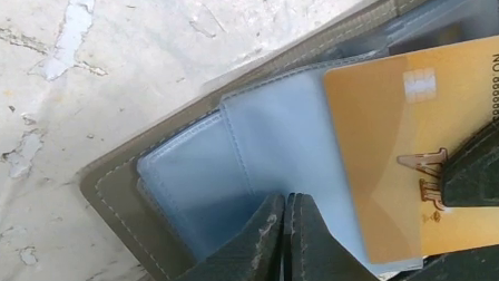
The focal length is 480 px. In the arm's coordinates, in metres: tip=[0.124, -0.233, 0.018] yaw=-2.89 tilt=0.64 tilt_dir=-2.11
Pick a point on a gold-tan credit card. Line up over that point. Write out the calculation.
Gold-tan credit card: pixel (393, 137)
Spot straight below the gripper: (277, 190)
Gap right in the image ≈ 0.031 m
Gap up in the image ≈ 0.020 m
Image right, in the arm's axes = (cos(yaw), sin(yaw)) = (cos(-2.89), sin(-2.89)) = (-0.969, -0.249)
Image up, in the arm's axes = (-sin(yaw), cos(yaw)) = (0.249, -0.969)
Move = gap right * image right + gap up * image up = 0.031 * (-0.969, -0.249) + 0.020 * (0.249, -0.969) = (-0.025, -0.027) m
Target = tip + move = (0.124, -0.233) + (-0.025, -0.027) = (0.099, -0.260) m
Distance to move = sqrt((-0.025)^2 + (-0.027)^2) = 0.037 m
Lined up to begin with (within 0.02 m)? 0.037 >= 0.02, so no
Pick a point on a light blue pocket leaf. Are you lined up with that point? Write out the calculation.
Light blue pocket leaf: pixel (271, 132)
Spot straight below the gripper: (277, 190)
Gap right in the image ≈ -0.004 m
Gap up in the image ≈ 0.024 m
Image right, in the arm's axes = (cos(yaw), sin(yaw)) = (cos(-2.89), sin(-2.89)) = (-0.969, -0.249)
Image up, in the arm's axes = (-sin(yaw), cos(yaw)) = (0.249, -0.969)
Move = gap right * image right + gap up * image up = -0.004 * (-0.969, -0.249) + 0.024 * (0.249, -0.969) = (0.010, -0.022) m
Target = tip + move = (0.124, -0.233) + (0.010, -0.022) = (0.134, -0.255) m
Distance to move = sqrt(0.010^2 + (-0.022)^2) = 0.024 m
Lined up (within 0.02 m)? 0.024 >= 0.02, so no
